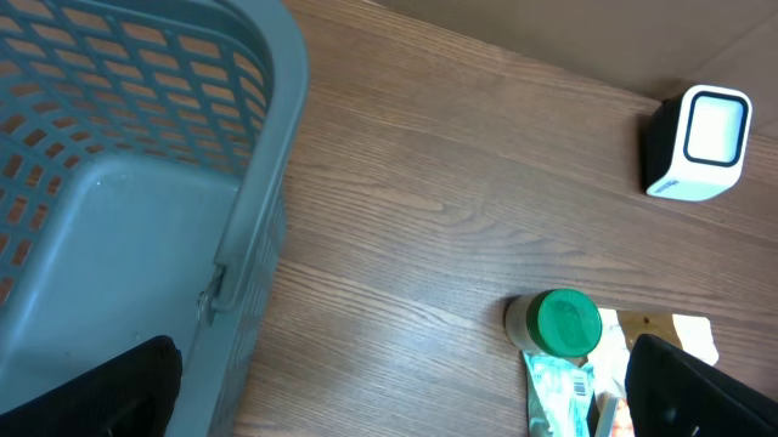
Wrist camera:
Operator: Ignore everything else; how wide is the jar?
A) 60 mm
B) 36 mm
C) 167 mm
D) 100 mm
Robot: A
Operator: What is the distance between the camera and the grey basket?
A) 142 mm
B) 71 mm
C) 35 mm
D) 286 mm
Robot: D
Operator: How far is the jar from me, looking through this camera?
A) 663 mm
B) 376 mm
C) 1168 mm
Robot: B
Operator: Any idea how far the grey basket at [154, 86] is from the jar at [552, 317]?
A) 389 mm
B) 775 mm
Robot: A
Operator: how long is the jar
A) 98 mm
B) 169 mm
C) 56 mm
Robot: A
